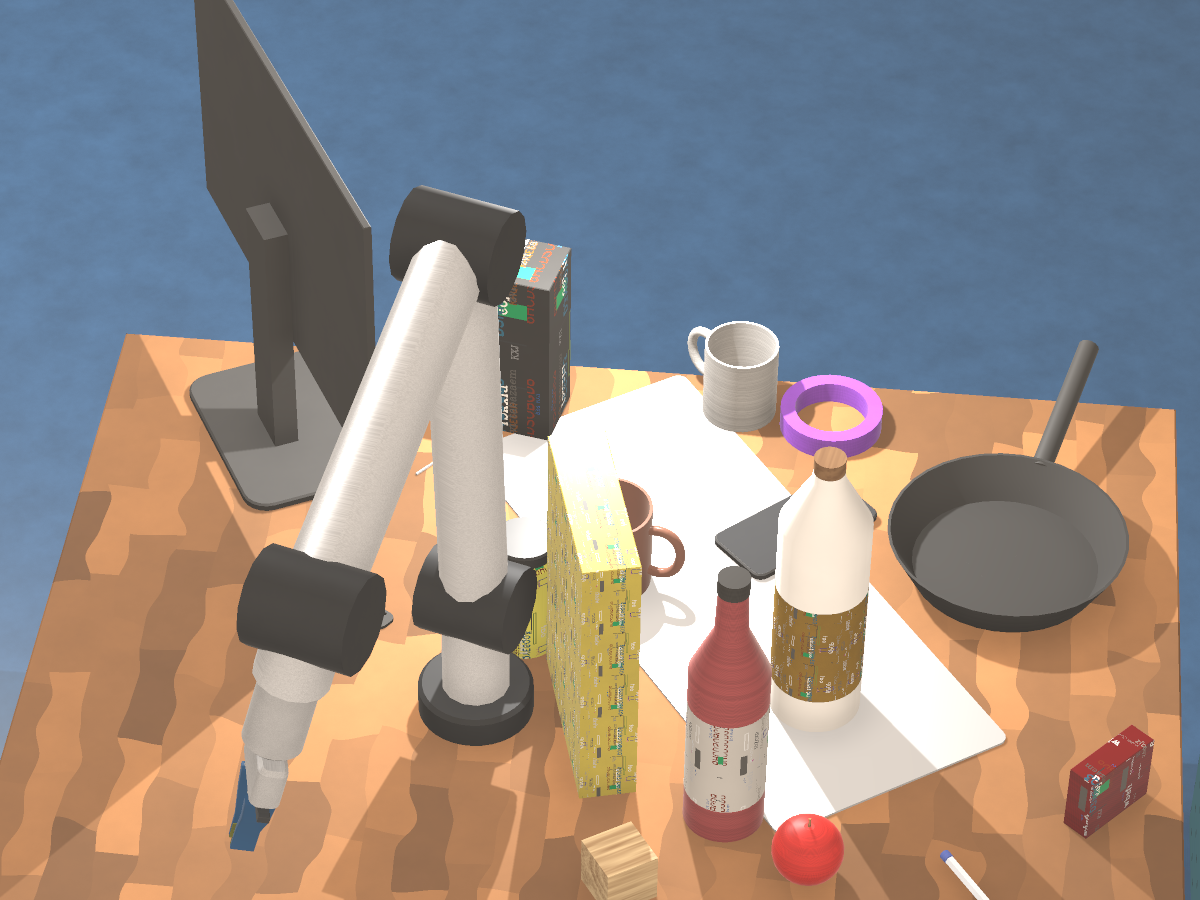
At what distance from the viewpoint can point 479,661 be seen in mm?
3705

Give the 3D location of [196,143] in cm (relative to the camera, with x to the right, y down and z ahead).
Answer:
(-56.2, -42.7, 549.6)

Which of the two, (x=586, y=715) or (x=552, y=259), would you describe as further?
(x=552, y=259)

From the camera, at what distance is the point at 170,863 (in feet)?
11.92

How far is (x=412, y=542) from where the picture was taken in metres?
3.96

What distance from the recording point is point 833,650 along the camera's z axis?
12.130 feet

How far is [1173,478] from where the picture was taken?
159.51 inches

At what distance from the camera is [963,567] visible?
3941 mm

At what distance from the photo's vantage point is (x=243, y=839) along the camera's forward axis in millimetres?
3255

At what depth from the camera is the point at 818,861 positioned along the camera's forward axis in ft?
11.75

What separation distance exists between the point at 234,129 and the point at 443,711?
66.3 cm

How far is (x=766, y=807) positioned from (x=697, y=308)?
1631 mm

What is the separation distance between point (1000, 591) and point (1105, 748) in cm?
30.1

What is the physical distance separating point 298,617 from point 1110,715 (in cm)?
101.8

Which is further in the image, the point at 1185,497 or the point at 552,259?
the point at 1185,497

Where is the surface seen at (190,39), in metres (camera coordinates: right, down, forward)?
(-0.590, -0.591, 5.682)

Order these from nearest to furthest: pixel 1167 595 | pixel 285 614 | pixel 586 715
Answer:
pixel 285 614 → pixel 586 715 → pixel 1167 595
